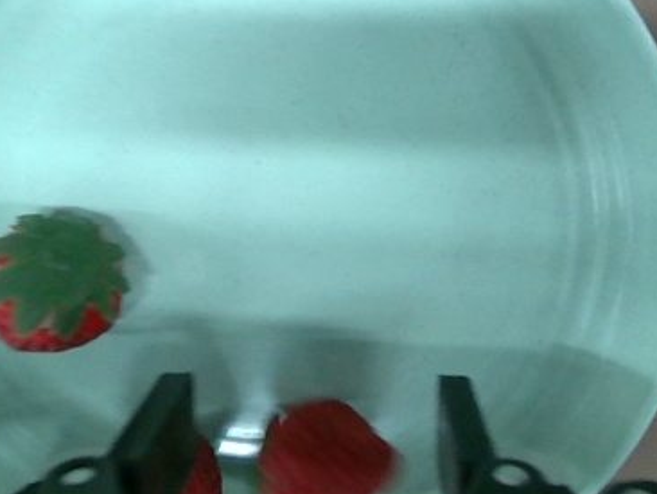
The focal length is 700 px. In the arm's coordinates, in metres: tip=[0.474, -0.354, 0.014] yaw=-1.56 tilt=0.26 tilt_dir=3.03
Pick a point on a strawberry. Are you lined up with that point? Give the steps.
Strawberry: pixel (322, 466)
Where the gripper would land: (319, 364)
Error right in the picture ≈ 0.002 m
Error up in the picture ≈ -0.013 m
Picture right, in the arm's axes = (cos(yaw), sin(yaw)) = (cos(-1.56), sin(-1.56)) = (0.011, -1.000)
Picture up, in the arm's axes = (-sin(yaw), cos(yaw)) = (1.000, 0.011)
Move = error right * picture right + error up * picture up = 0.002 * (0.011, -1.000) + (-0.013) * (1.000, 0.011) = (-0.013, -0.002) m
Goal = tip + move = (0.474, -0.354) + (-0.013, -0.002) = (0.461, -0.356) m
Distance to move = sqrt((-0.013)^2 + (-0.002)^2) = 0.013 m
Lined up (within 0.02 m)? 0.013 < 0.02, so yes
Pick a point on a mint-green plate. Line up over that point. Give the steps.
Mint-green plate: pixel (250, 20)
Where the gripper would land: (319, 364)
Error right in the picture ≈ -0.012 m
Error up in the picture ≈ 0.089 m
Picture right, in the arm's axes = (cos(yaw), sin(yaw)) = (cos(-1.56), sin(-1.56)) = (0.011, -1.000)
Picture up, in the arm's axes = (-sin(yaw), cos(yaw)) = (1.000, 0.011)
Move = error right * picture right + error up * picture up = -0.012 * (0.011, -1.000) + 0.089 * (1.000, 0.011) = (0.089, 0.013) m
Goal = tip + move = (0.474, -0.354) + (0.089, 0.013) = (0.563, -0.341) m
Distance to move = sqrt(0.089^2 + 0.013^2) = 0.090 m
Lined up already (within 0.02 m)? 0.090 >= 0.02, so no
